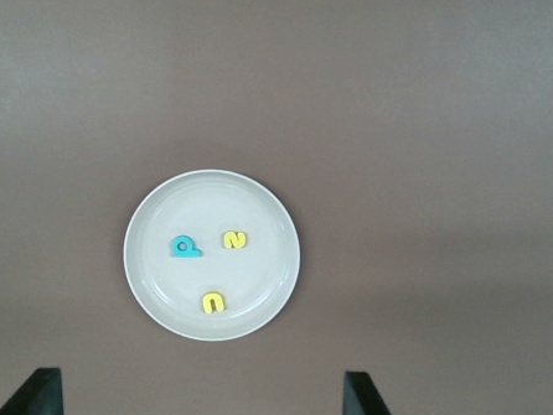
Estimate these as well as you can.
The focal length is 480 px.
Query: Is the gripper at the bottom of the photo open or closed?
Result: It is open.
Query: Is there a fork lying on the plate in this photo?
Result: No, there is no fork on the plate.
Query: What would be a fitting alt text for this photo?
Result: A pale round plate holding one blue and two yellow letter-shaped pieces sits on a plain brownish surface.
Query: Tell me how far it is between the spot at pixel (x=521, y=165) and the beige plate @ (x=264, y=209). (Unit: millimetres)
Result: about 294 mm
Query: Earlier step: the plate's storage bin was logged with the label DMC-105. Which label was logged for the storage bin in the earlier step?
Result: The storage bin was logged with the label DMC-105.
Query: Is the spot at pixel (x=96, y=320) in excess of 200 mm from the lens? Answer yes or no.
Result: yes
Query: Find the distance between the beige plate @ (x=264, y=209) and the camera. (Unit: millimetres)
Result: about 543 mm
